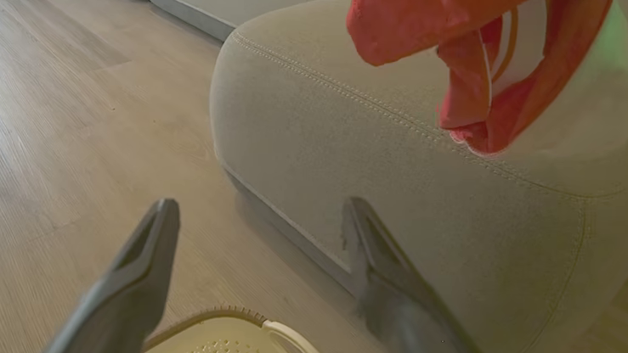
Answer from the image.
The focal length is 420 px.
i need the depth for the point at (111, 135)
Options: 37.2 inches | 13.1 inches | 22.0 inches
37.2 inches
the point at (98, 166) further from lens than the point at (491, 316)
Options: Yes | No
Yes
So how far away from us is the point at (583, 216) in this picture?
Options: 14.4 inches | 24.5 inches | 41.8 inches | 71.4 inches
14.4 inches
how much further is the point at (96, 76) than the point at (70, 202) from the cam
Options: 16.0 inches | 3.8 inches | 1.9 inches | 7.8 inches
16.0 inches
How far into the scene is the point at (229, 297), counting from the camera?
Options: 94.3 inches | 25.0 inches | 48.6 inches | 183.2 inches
25.0 inches
